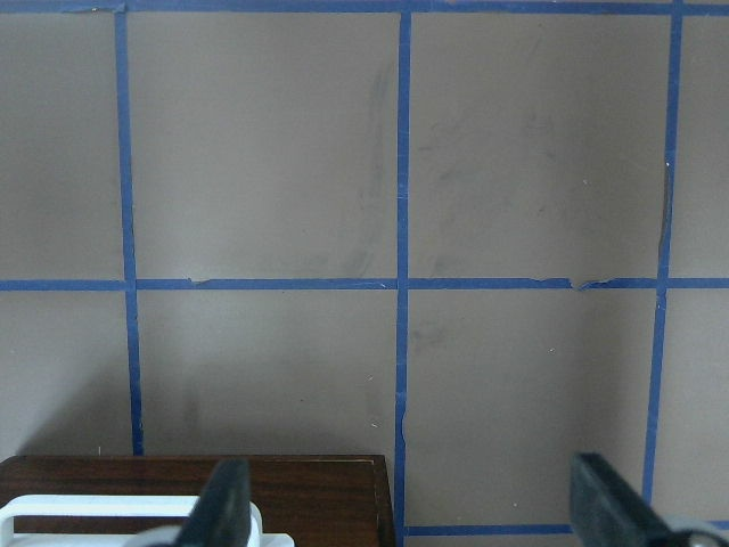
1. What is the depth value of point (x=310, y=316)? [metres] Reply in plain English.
The camera sees point (x=310, y=316) at a depth of 0.480 metres.
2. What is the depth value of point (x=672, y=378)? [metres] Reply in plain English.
The camera sees point (x=672, y=378) at a depth of 0.495 metres.
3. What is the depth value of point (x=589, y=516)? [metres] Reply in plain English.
The camera sees point (x=589, y=516) at a depth of 0.133 metres.
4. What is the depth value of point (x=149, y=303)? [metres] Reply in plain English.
The camera sees point (x=149, y=303) at a depth of 0.475 metres.
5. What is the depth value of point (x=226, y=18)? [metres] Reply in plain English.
The camera sees point (x=226, y=18) at a depth of 0.449 metres.
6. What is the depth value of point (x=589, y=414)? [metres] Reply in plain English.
The camera sees point (x=589, y=414) at a depth of 0.497 metres.
